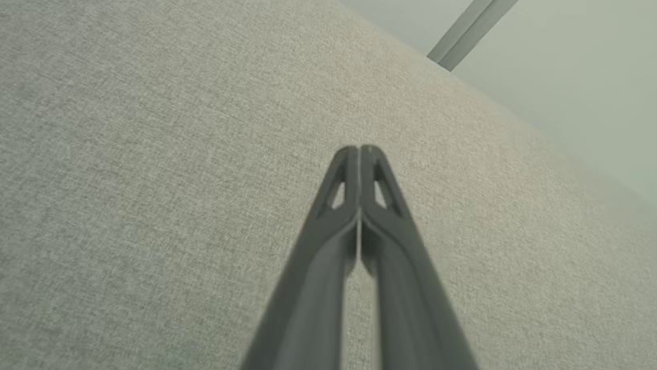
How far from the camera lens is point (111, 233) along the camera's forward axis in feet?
0.534

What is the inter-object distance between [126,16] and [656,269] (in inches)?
21.77

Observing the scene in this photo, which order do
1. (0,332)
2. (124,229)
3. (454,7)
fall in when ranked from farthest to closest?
(454,7) > (124,229) > (0,332)

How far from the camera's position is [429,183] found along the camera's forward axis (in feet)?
0.938

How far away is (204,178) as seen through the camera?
0.195m

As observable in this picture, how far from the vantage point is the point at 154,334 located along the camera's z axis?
0.508 ft

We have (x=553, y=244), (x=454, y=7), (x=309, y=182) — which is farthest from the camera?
(x=454, y=7)

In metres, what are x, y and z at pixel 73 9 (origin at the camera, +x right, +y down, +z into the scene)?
(-0.139, -0.096, 0.208)

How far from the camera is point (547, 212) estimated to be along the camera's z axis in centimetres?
36.2

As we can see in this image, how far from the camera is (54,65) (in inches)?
7.28

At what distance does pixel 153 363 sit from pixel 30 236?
0.064m

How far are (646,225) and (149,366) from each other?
58.6 centimetres

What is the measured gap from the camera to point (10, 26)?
18.4 centimetres

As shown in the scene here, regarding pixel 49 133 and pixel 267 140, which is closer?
pixel 49 133

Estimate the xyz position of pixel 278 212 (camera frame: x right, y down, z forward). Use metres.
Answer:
(-0.025, 0.014, 0.207)

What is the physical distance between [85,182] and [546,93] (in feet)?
2.901

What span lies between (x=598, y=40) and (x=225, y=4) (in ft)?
2.501

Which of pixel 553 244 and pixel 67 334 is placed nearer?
pixel 67 334

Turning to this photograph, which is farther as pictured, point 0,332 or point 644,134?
point 644,134

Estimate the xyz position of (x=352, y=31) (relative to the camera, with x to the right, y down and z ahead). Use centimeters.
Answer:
(2.5, -15.1, 37.5)

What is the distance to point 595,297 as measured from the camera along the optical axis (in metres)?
0.321

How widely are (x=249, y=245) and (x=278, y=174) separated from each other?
0.046 metres

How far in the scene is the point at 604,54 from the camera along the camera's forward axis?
28.82 inches
